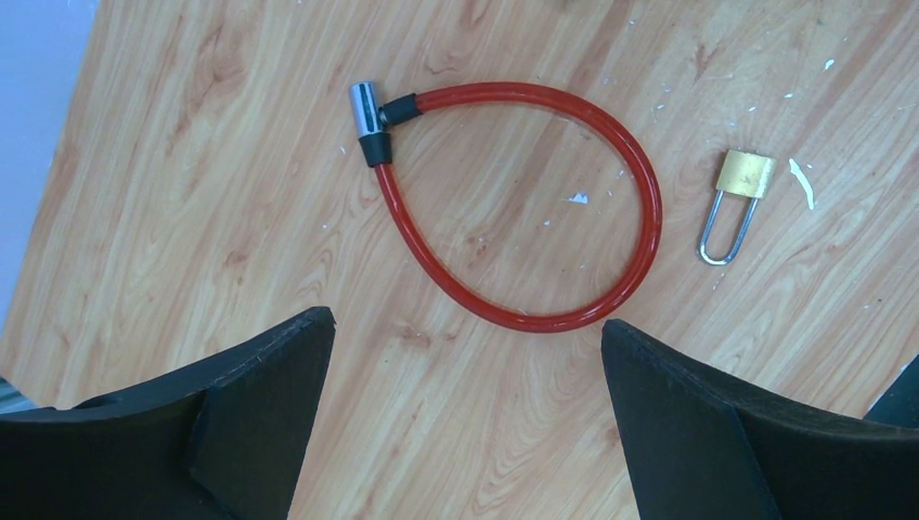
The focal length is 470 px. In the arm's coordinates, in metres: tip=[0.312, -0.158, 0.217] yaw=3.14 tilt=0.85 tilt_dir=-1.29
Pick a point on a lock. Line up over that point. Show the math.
Lock: pixel (748, 168)
Spot straight below the gripper: (554, 273)
Error right in the image ≈ 0.120 m
Error up in the image ≈ 0.071 m
Image right, in the arm's axes = (cos(yaw), sin(yaw)) = (cos(3.14), sin(3.14)) = (-1.000, 0.002)
Image up, in the arm's axes = (-sin(yaw), cos(yaw)) = (-0.002, -1.000)
Move = error right · image right + error up · image up = 0.120 · (-1.000, 0.002) + 0.071 · (-0.002, -1.000) = (-0.120, -0.071) m
Goal = tip + move = (0.312, -0.158) + (-0.120, -0.071) = (0.192, -0.229) m
Distance to move = √((-0.120)² + (-0.071)²) = 0.139 m
Already lined up (within 0.02 m)? 0.139 ≥ 0.02, so no
